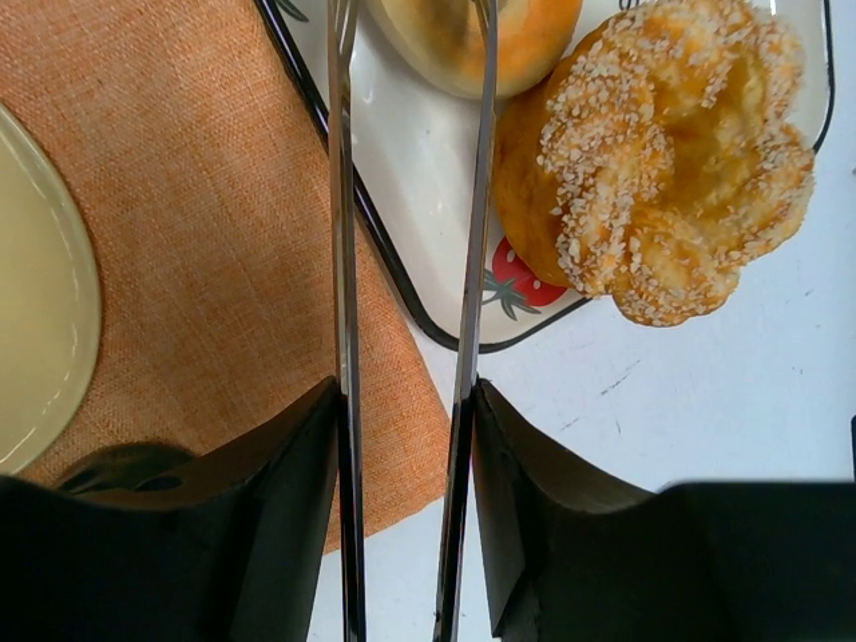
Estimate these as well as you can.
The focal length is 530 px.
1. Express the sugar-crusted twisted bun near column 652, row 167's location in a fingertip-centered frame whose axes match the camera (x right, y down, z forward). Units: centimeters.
(10.2, -8.6, 7.4)
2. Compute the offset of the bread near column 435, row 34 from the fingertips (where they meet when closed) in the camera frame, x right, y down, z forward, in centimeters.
(0.9, -12.6, 4.4)
